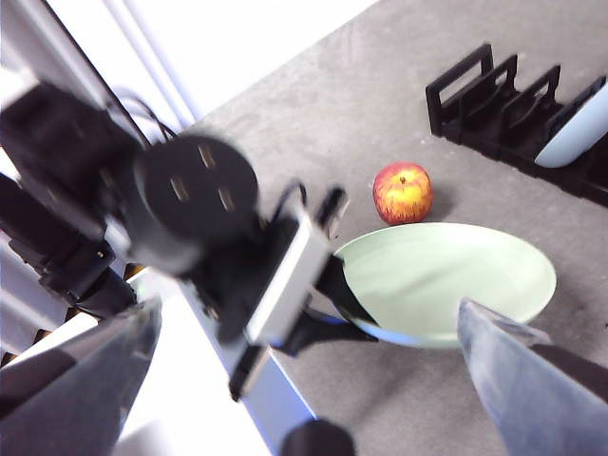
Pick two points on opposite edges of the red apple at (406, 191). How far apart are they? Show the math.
True size ≈ 7.0 cm
Edges: (372, 196), (433, 188)
Apparent size = sqrt((433 - 372)^2 + (196 - 188)^2) = 62 px
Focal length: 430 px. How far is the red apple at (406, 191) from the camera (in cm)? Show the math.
Depth = focal length * true size / apparent size = 430 * 7.0 / 62 = 48.5 cm
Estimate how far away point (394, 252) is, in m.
0.41
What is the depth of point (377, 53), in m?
0.82
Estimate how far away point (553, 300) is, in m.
0.42
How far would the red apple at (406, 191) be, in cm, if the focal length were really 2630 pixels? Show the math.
Depth = focal length * true size / apparent size = 2630 * 7.0 / 62 = 296.9 cm
